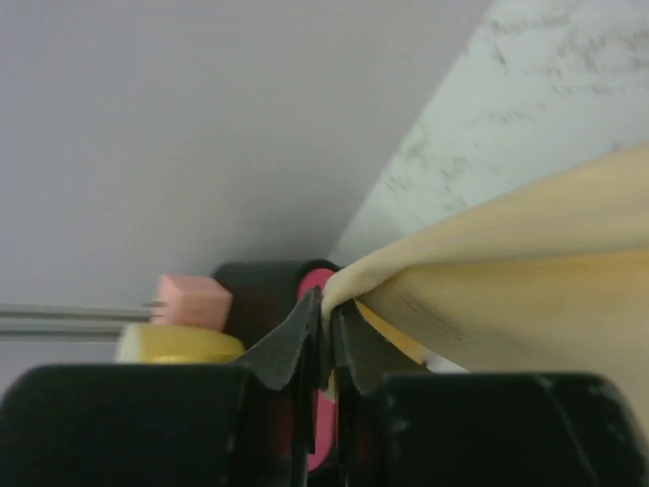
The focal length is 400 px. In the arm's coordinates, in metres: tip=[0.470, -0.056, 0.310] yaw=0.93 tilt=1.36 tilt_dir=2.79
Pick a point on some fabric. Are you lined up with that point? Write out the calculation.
Fabric: at (530, 281)
Going straight down, the gripper lands at: (617, 337)
Offset right in the picture ≈ 0.038 m (measured parallel to the ground, though from here the point appears left of the landing spot)
Offset up in the picture ≈ 0.008 m
Picture right, in the arm's axes = (cos(yaw), sin(yaw)) = (cos(0.93), sin(0.93)) = (0.598, 0.802)
Picture up, in the arm's axes = (-sin(yaw), cos(yaw)) = (-0.802, 0.598)
Move = offset right × picture right + offset up × picture up = 0.038 × (0.598, 0.802) + 0.008 × (-0.802, 0.598) = (0.016, 0.035) m
Target = tip + move = (0.470, -0.056) + (0.016, 0.035) = (0.486, -0.021) m
Distance to move = √(0.016² + 0.035²) = 0.038 m
Lined up (within 0.02 m)? 0.038 ≥ 0.02, so no
